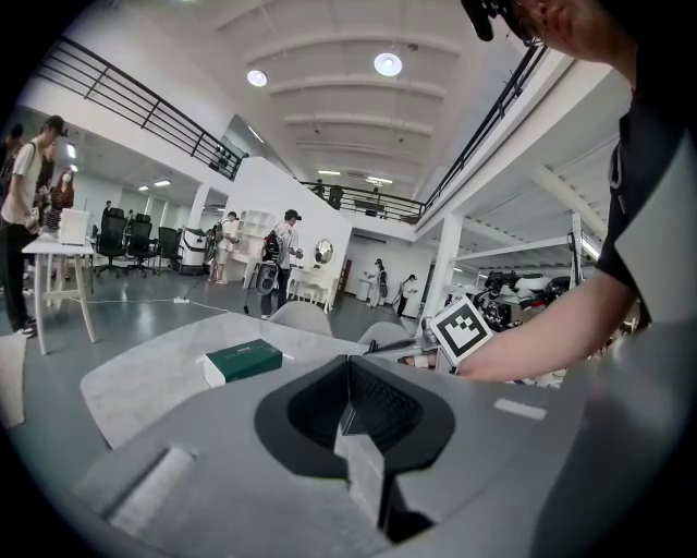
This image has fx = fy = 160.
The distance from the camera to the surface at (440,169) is 4.8 m.
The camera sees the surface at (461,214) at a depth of 2.4 m.
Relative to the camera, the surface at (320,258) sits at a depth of 3.8 m.
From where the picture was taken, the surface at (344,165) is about 7.5 m away.
